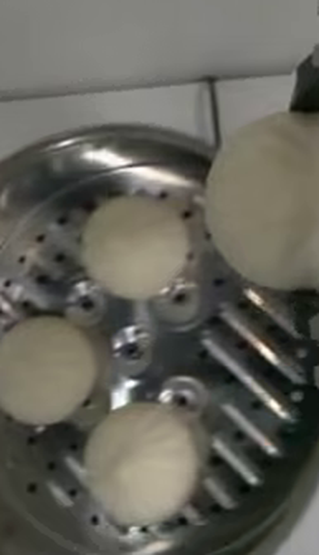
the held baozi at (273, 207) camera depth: 226 millimeters
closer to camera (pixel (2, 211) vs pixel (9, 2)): pixel (2, 211)
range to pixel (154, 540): 378 millimeters
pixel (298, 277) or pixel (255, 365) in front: pixel (298, 277)
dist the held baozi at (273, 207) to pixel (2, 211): 243 millimeters
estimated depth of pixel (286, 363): 371 millimeters
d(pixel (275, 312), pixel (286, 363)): 35 millimeters
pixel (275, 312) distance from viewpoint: 377 millimeters
